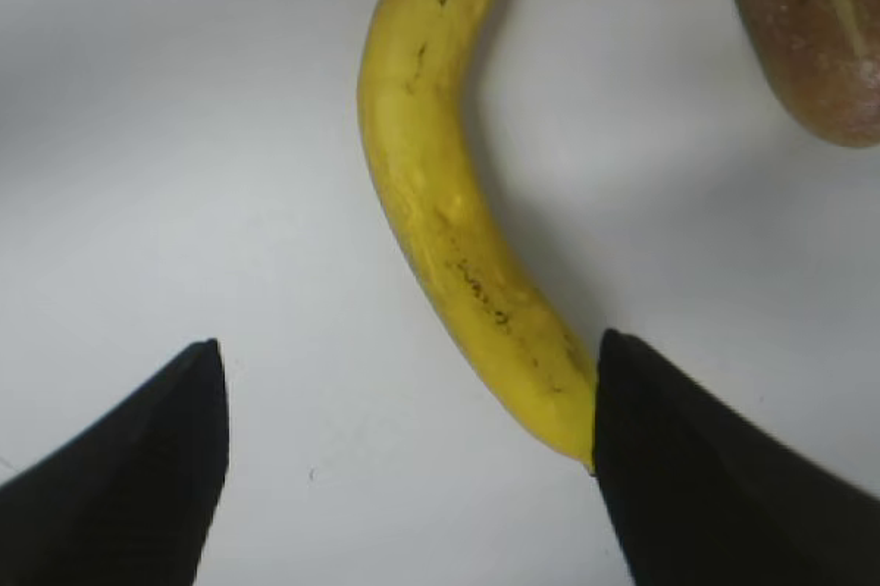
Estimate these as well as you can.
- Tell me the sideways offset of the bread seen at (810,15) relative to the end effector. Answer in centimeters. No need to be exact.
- 12 centimeters right
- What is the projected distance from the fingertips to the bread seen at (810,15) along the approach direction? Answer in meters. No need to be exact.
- 0.12 meters
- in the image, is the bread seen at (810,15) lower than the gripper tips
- no
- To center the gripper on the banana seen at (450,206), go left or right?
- right
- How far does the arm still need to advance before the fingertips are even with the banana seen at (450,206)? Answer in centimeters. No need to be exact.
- 12 centimeters
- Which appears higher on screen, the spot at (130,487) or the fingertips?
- the fingertips
